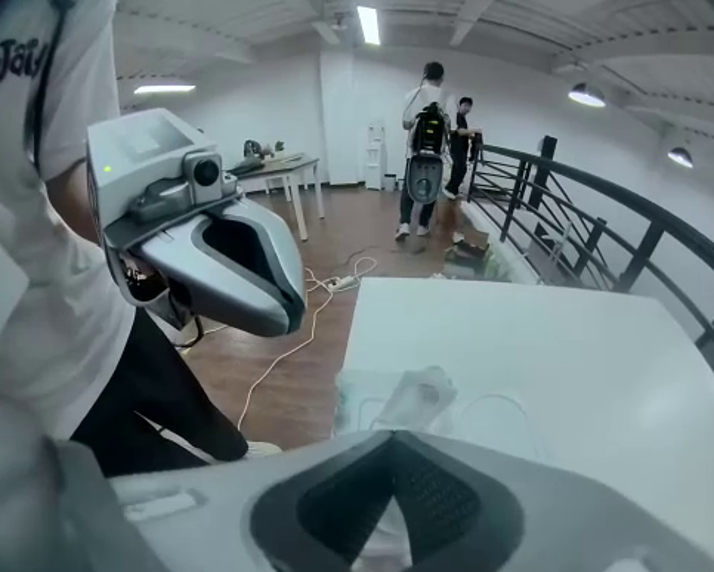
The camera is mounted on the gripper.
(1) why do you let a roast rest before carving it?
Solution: Resting lets the juices settle back through the meat so less runs out when you cut it.
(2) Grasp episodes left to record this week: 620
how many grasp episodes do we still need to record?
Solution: There are 620 grasp episodes left to record.
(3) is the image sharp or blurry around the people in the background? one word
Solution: Blurry
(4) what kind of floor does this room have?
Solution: It's a brown wood-look floor.
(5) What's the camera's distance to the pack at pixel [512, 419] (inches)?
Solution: About 7.1 inches from the camera.
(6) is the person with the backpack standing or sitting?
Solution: They're standing.
